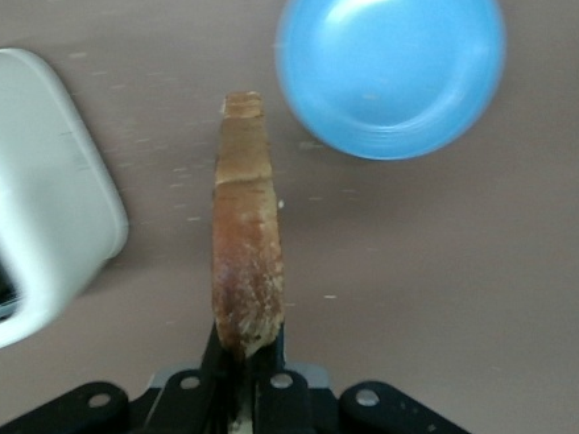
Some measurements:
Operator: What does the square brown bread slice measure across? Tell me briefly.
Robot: To grasp the square brown bread slice, the gripper must open about 0.018 metres.
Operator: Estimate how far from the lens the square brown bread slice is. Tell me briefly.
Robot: In this image, the depth of the square brown bread slice is roughly 0.133 metres.
